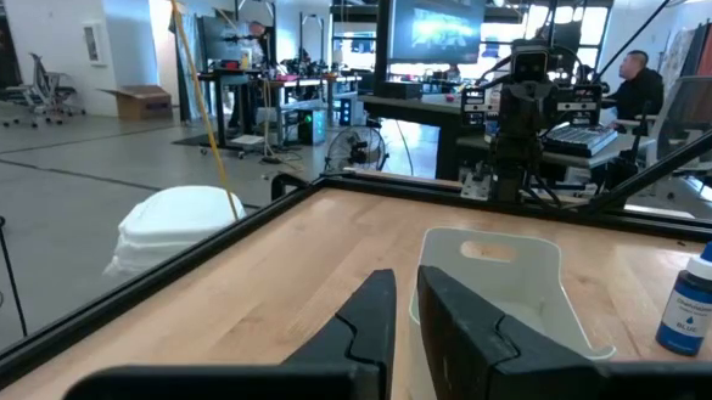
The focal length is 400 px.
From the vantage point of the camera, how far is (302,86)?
4586 mm

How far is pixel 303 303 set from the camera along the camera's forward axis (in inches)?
17.27

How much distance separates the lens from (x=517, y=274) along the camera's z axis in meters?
0.418

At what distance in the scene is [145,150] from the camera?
15.029 ft

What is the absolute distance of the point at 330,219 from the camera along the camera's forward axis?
67.3cm

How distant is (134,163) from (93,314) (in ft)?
13.828

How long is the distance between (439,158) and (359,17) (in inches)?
160.54

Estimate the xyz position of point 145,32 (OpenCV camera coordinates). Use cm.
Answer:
(-294.9, -235.3, 561.7)

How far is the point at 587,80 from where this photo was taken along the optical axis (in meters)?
0.528

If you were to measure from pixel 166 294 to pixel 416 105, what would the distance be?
97.5 centimetres

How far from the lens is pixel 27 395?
31.0 cm

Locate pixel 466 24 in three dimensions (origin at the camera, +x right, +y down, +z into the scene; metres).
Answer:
(0.422, -0.667, 1.499)

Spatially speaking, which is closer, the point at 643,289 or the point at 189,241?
the point at 643,289

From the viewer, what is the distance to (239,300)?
439 millimetres

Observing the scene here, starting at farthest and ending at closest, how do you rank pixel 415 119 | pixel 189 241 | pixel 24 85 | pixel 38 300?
1. pixel 24 85
2. pixel 38 300
3. pixel 415 119
4. pixel 189 241

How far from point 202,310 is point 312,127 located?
4.283 meters

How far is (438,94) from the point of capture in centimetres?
142.4

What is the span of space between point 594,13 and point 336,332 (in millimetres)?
4707

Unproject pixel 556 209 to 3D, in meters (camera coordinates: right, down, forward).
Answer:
(0.361, 0.018, 0.696)

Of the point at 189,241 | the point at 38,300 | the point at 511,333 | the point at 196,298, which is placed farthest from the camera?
the point at 38,300

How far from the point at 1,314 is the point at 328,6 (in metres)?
4.469

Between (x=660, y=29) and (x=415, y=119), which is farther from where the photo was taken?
(x=660, y=29)

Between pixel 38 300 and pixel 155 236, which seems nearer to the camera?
pixel 155 236
